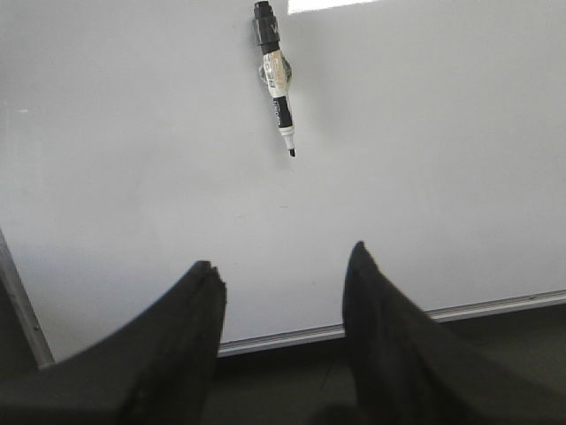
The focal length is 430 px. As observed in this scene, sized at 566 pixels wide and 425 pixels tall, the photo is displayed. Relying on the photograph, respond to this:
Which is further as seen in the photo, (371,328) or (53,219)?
(53,219)

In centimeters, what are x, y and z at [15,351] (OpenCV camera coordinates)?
(-29.8, 17.6, 48.5)

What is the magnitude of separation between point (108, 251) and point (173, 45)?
0.745 ft

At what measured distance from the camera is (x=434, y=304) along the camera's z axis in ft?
1.654

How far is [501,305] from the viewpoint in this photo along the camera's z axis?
0.504 meters

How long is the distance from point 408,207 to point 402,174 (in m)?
0.038

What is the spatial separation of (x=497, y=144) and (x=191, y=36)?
12.44 inches

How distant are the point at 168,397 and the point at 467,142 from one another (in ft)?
1.391

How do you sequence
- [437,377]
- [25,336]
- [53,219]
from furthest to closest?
[25,336] > [53,219] > [437,377]

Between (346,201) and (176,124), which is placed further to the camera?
(346,201)

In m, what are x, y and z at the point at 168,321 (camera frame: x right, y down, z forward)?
(-0.023, 0.025, 0.085)

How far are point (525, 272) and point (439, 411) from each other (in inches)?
19.49

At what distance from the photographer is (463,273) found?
0.490 meters

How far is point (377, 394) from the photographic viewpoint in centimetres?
9.4

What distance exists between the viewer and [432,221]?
0.468m

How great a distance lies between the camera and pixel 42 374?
0.220ft

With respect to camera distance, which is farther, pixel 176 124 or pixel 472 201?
pixel 472 201

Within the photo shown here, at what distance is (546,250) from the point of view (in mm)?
482

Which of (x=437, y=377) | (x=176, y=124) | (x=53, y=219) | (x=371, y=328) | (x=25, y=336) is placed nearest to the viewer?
(x=437, y=377)

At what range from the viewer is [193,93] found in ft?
1.356

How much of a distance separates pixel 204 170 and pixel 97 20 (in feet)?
0.536

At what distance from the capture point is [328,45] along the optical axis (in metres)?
0.403

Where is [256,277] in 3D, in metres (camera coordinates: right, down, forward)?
(-0.030, 0.095, 0.487)
